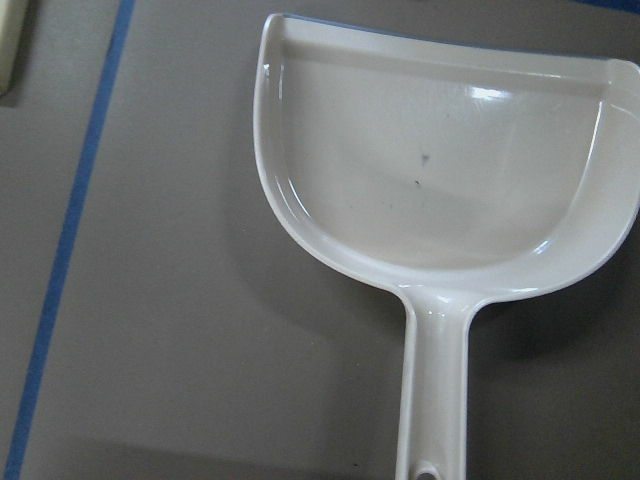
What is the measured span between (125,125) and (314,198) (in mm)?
131

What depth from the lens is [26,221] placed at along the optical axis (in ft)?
0.968

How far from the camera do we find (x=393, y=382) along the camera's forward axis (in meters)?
0.288

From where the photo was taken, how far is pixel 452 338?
22.7 centimetres

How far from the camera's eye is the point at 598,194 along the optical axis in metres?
0.284

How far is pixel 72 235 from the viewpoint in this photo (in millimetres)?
294

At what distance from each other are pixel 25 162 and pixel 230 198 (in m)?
0.134

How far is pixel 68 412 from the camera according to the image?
0.286 m

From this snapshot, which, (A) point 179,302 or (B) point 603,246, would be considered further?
(A) point 179,302

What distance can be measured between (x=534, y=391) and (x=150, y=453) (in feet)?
0.786

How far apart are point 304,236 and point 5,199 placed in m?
0.196

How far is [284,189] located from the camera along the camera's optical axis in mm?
289

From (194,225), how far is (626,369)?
28.5 centimetres

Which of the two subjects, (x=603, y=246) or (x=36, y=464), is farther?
(x=36, y=464)

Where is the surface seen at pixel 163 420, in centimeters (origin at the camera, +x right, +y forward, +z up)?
(-9.7, 28.6, -10.9)

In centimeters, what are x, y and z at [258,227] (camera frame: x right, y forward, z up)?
(-3.9, 29.5, 1.0)

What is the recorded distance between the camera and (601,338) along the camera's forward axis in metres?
0.290

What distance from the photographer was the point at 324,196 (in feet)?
0.968

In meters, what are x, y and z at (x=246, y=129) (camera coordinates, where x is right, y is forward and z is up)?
(-0.048, 0.300, 0.073)

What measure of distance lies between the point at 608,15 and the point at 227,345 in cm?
32.9
